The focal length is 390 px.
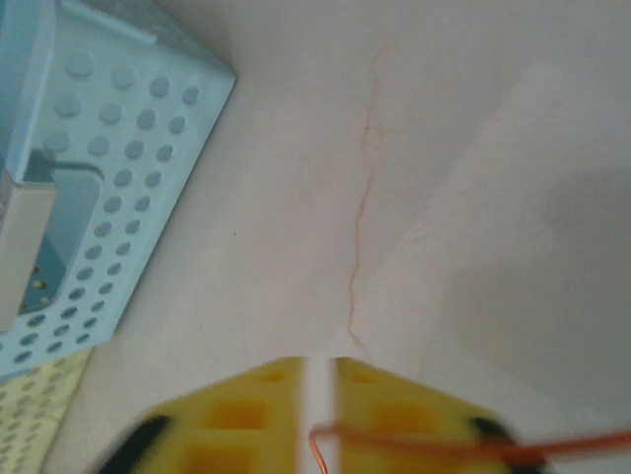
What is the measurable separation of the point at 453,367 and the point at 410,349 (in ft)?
0.05

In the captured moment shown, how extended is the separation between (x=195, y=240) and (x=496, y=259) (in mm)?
144

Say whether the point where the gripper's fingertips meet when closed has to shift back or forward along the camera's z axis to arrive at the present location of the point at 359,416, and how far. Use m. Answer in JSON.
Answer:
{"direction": "back", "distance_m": 0.029}

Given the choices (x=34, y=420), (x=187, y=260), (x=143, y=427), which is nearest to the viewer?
(x=143, y=427)

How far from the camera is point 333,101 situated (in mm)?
150

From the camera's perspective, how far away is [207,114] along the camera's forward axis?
0.18 meters

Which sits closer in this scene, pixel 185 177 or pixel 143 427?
pixel 143 427

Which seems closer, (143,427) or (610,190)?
(143,427)

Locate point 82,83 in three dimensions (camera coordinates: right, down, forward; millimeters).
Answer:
(-74, -49, 123)

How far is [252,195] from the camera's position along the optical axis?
0.579ft

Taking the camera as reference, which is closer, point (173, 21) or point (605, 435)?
point (605, 435)

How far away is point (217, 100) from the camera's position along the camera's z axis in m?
0.17

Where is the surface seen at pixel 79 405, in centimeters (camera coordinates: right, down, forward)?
(-17.7, 12.7, 29.0)

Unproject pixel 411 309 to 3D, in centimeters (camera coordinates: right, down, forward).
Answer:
(3.5, 2.6, 13.7)

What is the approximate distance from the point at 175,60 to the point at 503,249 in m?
0.14

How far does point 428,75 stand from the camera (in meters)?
0.13

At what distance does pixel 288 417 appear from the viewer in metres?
0.07

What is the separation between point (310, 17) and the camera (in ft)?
0.50

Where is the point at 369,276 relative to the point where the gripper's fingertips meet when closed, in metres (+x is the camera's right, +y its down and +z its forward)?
(0.020, -0.019, 0.052)

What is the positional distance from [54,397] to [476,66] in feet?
1.08

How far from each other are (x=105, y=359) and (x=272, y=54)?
22.7 cm

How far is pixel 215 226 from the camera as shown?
0.19 metres

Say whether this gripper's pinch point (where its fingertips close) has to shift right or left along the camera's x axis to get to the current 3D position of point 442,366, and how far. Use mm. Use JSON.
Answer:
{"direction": "right", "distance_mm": 43}

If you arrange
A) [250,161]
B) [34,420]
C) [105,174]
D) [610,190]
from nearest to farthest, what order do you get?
1. [610,190]
2. [105,174]
3. [250,161]
4. [34,420]

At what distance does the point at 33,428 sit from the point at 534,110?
36.3cm

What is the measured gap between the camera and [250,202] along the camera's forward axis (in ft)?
0.58

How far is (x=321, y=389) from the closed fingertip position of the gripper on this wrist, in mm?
74
